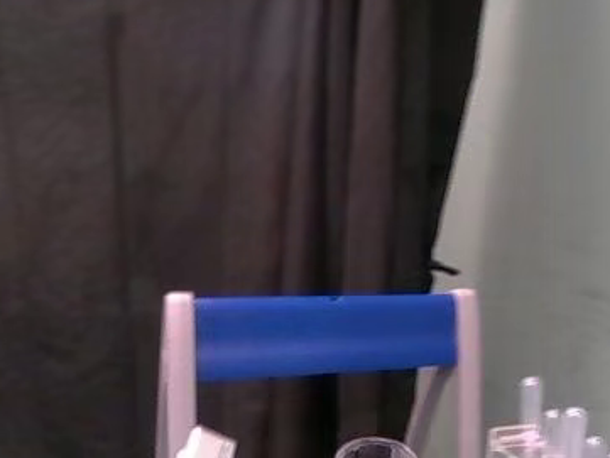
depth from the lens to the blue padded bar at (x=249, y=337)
586 mm
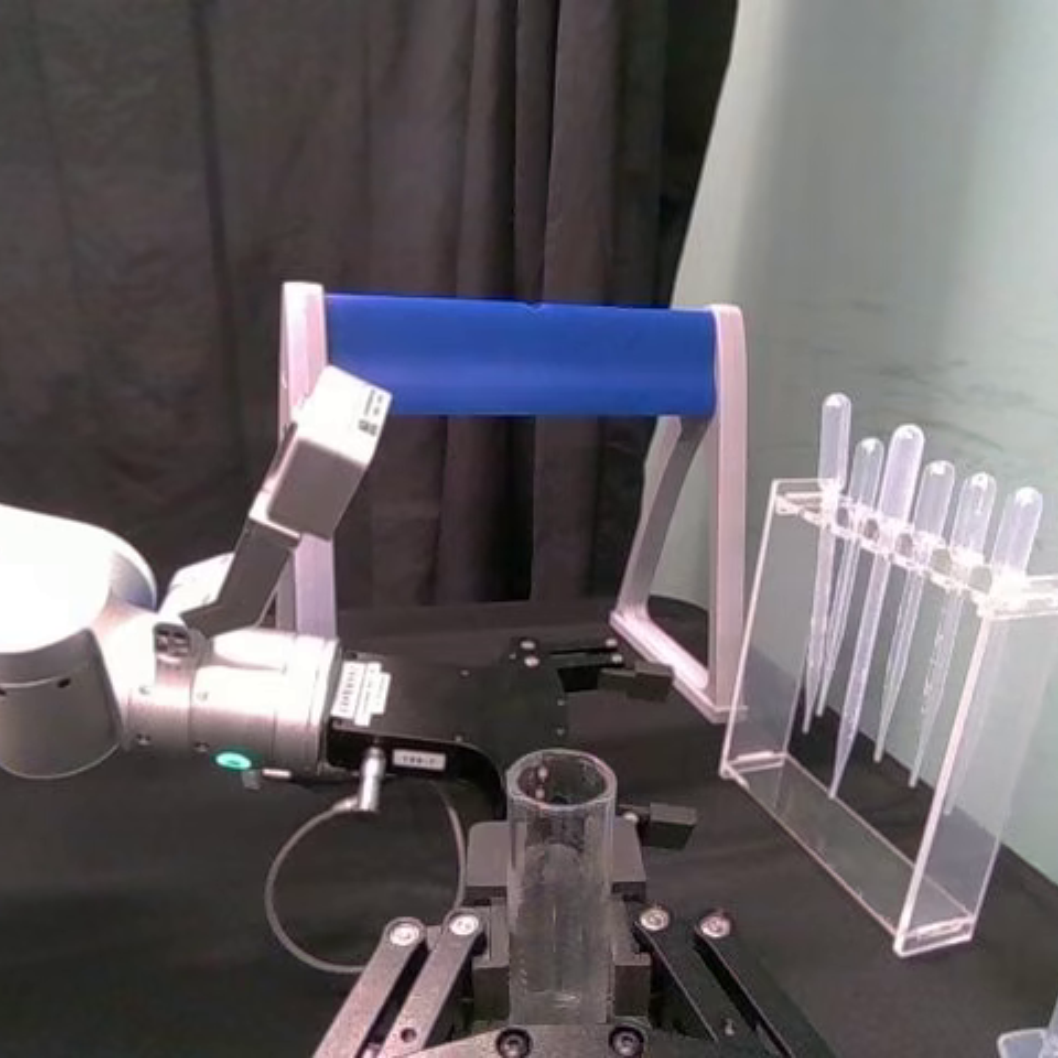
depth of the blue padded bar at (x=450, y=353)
516 mm
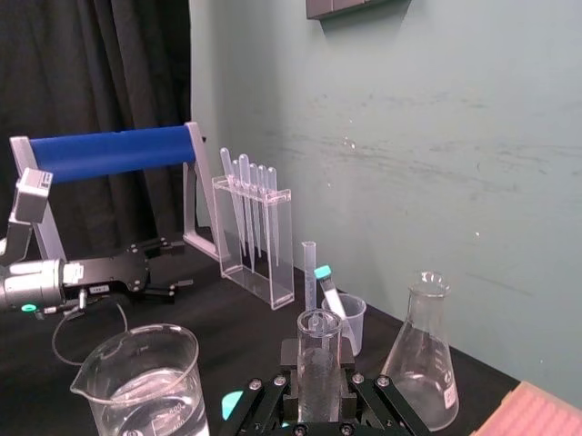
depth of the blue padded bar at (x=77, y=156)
568 mm
